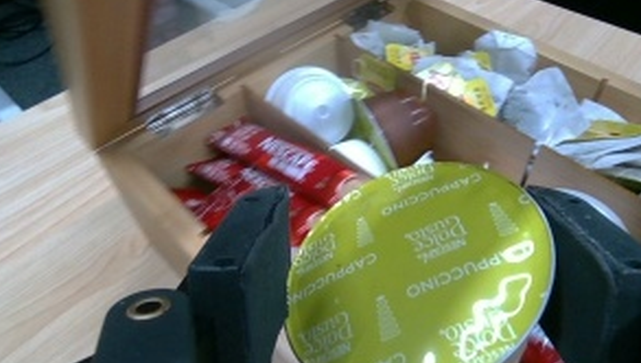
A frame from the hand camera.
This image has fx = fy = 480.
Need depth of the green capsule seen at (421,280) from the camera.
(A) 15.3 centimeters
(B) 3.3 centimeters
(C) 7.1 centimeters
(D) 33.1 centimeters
C
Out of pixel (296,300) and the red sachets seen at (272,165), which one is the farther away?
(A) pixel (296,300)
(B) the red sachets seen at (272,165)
B
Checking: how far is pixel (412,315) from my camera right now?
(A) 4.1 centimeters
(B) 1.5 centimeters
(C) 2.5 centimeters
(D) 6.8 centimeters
D
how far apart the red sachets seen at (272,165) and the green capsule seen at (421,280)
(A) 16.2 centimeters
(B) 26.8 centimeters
A
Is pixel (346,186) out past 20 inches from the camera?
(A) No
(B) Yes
A
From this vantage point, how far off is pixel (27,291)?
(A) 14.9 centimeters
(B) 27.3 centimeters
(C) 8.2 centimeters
B
